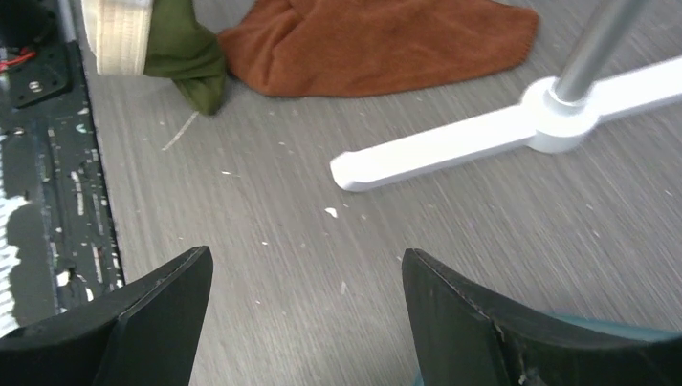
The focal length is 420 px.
The depth of pixel (650, 287) is 31 cm.
The depth of pixel (636, 130) is 35 cm.
The depth of pixel (207, 207) is 37 cm.
The depth of pixel (82, 375) is 6 cm.
The depth of pixel (495, 90) is 38 cm.
The depth of pixel (119, 32) is 30 cm.
From the lens, pixel (27, 90) is about 43 cm away.
The segment joining pixel (636, 130) and pixel (27, 90) has a length of 59 cm.
